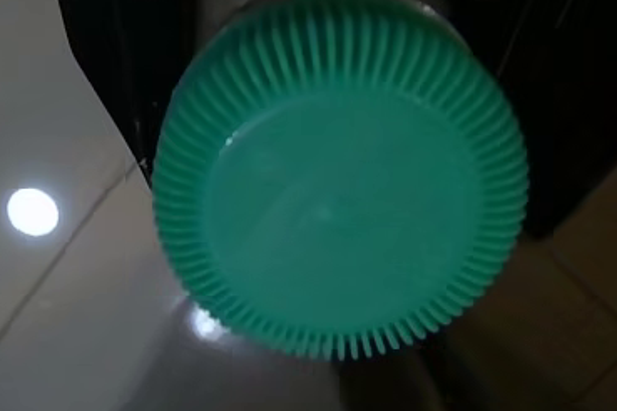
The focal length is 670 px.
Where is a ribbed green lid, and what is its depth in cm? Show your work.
Position in the image: (341, 161)
Edges: (154, 175), (525, 175)
Span in the image = 525 − 154 = 371 px
Physical span ≈ 3.4 cm
Distance = focal length × physical span ÷ span in the image = 670 × 3.4 ÷ 371 = 6.1 cm
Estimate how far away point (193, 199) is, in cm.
6.5
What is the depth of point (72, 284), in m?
0.714
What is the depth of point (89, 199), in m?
0.685
